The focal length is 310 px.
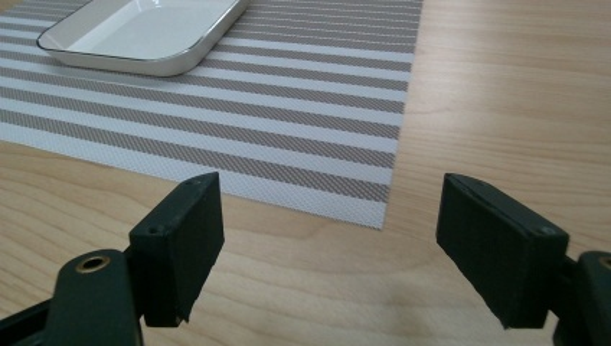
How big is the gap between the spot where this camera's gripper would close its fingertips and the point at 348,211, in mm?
46

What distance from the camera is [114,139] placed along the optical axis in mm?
203

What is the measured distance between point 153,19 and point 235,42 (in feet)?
0.353

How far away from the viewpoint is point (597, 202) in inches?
5.79

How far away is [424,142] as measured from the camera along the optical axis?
0.179m

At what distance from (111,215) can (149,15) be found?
0.242 metres

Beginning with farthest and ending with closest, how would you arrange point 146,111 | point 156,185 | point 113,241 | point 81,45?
1. point 81,45
2. point 146,111
3. point 156,185
4. point 113,241

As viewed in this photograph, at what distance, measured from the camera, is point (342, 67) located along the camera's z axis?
0.759ft

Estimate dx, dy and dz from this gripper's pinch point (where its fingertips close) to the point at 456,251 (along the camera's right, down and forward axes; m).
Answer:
(0.034, 0.016, -0.023)

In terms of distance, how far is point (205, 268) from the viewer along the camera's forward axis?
8.2 cm

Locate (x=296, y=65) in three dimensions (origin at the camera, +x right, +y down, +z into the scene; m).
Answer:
(-0.007, -0.081, 0.237)

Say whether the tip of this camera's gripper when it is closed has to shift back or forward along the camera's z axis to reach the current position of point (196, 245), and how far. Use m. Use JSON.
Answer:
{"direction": "back", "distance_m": 0.035}

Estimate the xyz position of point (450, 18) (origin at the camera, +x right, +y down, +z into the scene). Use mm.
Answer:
(123, -131, 263)

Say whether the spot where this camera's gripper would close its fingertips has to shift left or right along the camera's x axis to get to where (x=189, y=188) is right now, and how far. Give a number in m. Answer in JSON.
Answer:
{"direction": "left", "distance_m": 0.040}

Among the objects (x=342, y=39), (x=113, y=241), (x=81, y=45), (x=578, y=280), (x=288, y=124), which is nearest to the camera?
(x=578, y=280)

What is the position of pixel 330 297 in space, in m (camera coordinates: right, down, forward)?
(0.011, 0.052, 0.131)

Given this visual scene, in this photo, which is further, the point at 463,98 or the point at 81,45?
the point at 81,45

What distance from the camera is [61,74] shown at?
25.9 centimetres

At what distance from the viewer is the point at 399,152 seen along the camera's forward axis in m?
0.176

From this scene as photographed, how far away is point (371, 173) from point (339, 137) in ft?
0.104

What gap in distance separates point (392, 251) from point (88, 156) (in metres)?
0.189

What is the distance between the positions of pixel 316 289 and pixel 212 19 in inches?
10.68

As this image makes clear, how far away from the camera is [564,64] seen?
212mm

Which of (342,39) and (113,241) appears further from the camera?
(342,39)

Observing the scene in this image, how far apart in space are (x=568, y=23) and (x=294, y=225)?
0.876 ft

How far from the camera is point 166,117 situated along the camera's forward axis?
0.212 metres

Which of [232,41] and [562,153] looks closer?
[562,153]
